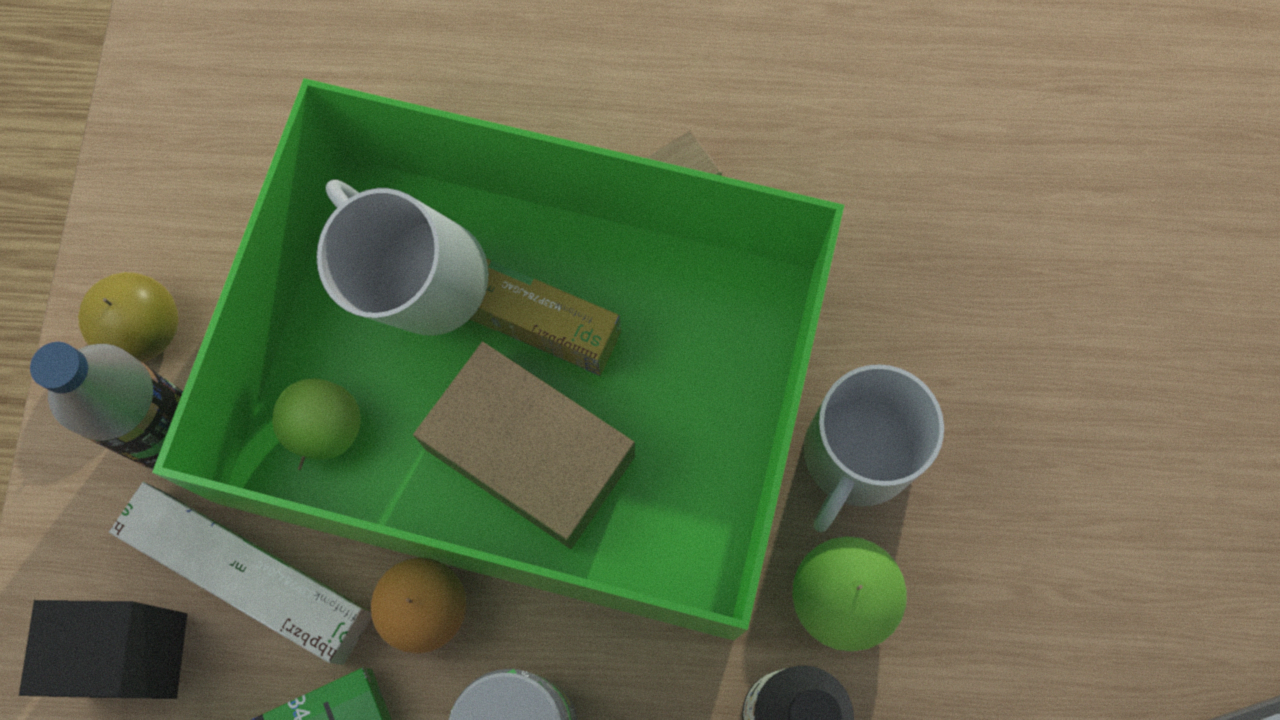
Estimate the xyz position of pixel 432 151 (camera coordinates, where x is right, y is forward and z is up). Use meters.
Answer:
(-0.160, 0.907, 0.161)

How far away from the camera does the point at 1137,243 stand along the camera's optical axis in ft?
3.095

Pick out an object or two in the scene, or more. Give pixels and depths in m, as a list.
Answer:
- box [242, 574]: 0.829 m

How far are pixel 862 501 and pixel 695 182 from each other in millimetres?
263

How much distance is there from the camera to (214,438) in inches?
33.16

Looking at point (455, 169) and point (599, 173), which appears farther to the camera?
point (455, 169)

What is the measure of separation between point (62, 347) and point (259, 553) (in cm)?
19.9

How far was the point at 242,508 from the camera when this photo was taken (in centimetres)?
86.4

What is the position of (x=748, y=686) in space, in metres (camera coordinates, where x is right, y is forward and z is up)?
(0.078, 0.847, -0.235)

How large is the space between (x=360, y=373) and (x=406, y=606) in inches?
7.86

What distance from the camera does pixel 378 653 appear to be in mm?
854

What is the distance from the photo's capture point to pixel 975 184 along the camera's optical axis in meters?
0.959

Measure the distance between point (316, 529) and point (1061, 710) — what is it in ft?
1.824

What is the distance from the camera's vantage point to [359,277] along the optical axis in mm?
850

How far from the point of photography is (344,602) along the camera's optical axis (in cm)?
82.4

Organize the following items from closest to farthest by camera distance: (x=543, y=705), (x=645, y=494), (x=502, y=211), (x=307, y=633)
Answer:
1. (x=543, y=705)
2. (x=307, y=633)
3. (x=645, y=494)
4. (x=502, y=211)

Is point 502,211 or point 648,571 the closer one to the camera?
point 648,571

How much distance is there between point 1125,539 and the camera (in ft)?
2.873
